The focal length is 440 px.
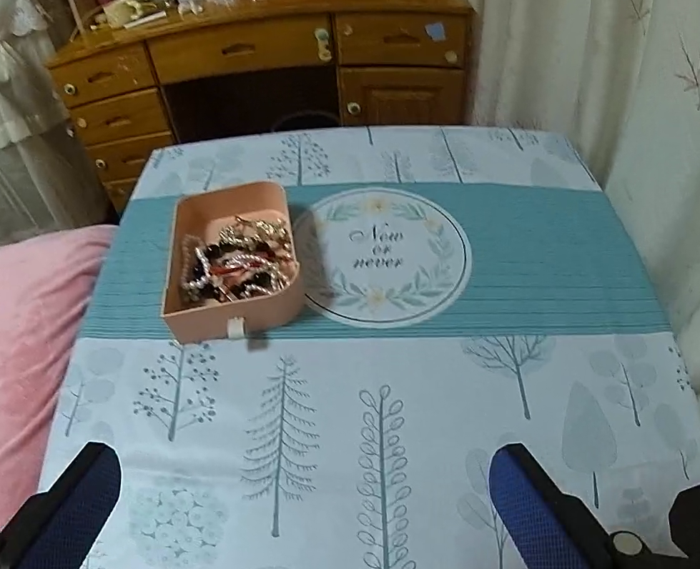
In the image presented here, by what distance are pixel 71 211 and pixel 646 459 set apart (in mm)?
1614

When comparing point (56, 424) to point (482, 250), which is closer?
point (56, 424)

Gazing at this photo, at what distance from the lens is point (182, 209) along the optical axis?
1.582ft

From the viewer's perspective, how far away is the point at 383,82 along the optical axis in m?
1.09

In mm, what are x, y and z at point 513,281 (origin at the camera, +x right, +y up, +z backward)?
(174, 6, -446)

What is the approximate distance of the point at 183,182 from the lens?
1.894 ft

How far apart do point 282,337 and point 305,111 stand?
121.8 cm

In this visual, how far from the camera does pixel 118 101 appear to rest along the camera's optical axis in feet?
3.56

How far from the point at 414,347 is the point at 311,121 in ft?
4.12

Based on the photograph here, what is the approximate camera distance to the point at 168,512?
0.996 feet

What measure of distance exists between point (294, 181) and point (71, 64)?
3.141 ft

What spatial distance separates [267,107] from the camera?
1.42 meters

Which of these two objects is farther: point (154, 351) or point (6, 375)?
point (6, 375)

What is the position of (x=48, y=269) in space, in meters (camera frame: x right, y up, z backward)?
(-0.538, 0.038, -0.659)

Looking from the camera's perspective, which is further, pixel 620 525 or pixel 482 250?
pixel 482 250

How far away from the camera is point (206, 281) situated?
1.419 ft

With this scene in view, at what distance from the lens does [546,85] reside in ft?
2.31

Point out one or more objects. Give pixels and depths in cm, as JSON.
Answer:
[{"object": "tangled jewelry", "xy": [240, 260], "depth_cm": 44.2}]
